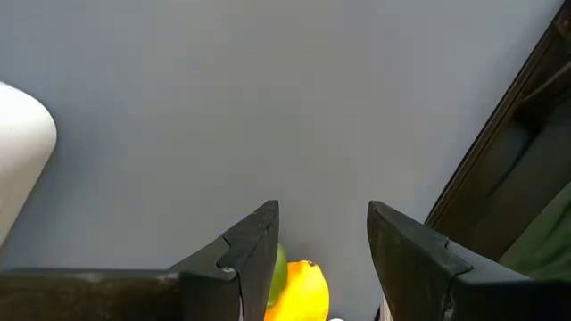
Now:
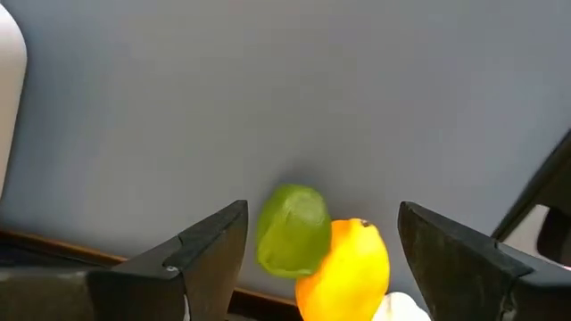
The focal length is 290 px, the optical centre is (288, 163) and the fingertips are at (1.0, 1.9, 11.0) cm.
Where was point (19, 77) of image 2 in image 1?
[48, 152]
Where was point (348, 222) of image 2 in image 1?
[299, 263]
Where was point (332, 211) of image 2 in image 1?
[287, 255]
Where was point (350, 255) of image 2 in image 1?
[301, 289]
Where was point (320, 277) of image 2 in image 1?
[279, 307]
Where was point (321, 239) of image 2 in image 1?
[280, 277]
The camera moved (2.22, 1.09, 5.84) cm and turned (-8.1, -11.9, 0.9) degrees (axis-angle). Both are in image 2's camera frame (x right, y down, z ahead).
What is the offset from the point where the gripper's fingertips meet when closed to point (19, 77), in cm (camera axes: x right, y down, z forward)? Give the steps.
Same point in image 1: (48, 152)
Lens distortion: small
Without the rotation = (48, 152) rotated by (8.1, 11.9, -0.9) degrees = (133, 117)
Parallax in x = 133 - 19 = 114 px
Pixels from centre = 133 - 288 = -155 px
Depth = (focal length * move right - pixels from centre * move ahead) / parallax = (290 * 2.22 - (-155) * 5.84) / 114 = (643.8 - (-905.2)) / 114 = 1549 / 114 = 13.6 cm
Right of the camera ≈ -12.8 cm
Down from the camera ≈ -4.1 cm
From the fingertips = (right, down, depth) - fingertips = (-12.8, -4.1, 13.6) - (1.0, 1.9, 11.0) = (-13.8, -6.0, 2.6) cm
Between the fingers? no
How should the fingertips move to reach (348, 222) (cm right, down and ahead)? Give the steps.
Same point in image 1: (299, 263)
Lens distortion: small
Without the rotation = (299, 263) rotated by (8.1, 11.9, -0.9) degrees = (360, 220)
Parallax in x = 360 - 348 = 12 px
Pixels from centre = 360 - 288 = 72 px
Depth = (focal length * move right - pixels from centre * move ahead) / parallax = (290 * 2.22 - 72 * 5.84) / 12 = (643.8 - 420.48) / 12 = 223.32 / 12 = 18.6 cm
Right of the camera = (x - centre x) * depth / focal length = (348 - 288) * 18.6 / 290 = 3.8 cm
Down from the camera = (y - centre y) * depth / focal length = (222 - 163) * 18.6 / 290 = 3.8 cm
From the fingertips = (right, down, depth) - fingertips = (3.8, 3.8, 18.6) - (1.0, 1.9, 11.0) = (2.8, 1.9, 7.6) cm
Between the fingers? no
